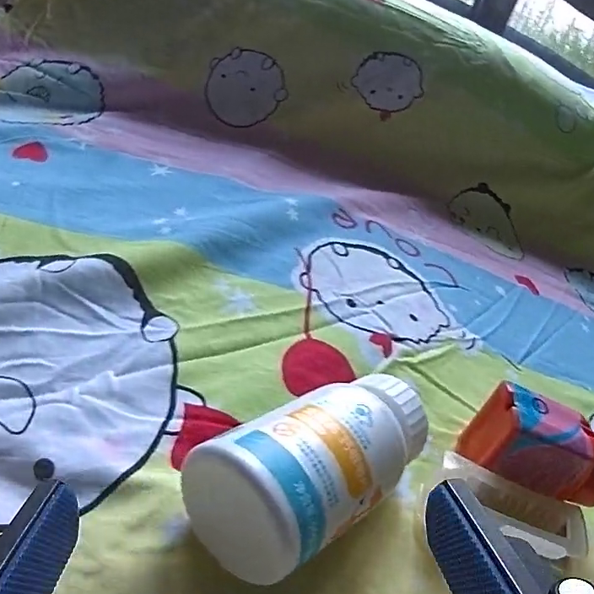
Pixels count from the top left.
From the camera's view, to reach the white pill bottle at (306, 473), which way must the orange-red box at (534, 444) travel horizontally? Left.
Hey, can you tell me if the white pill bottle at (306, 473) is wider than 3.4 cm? Yep.
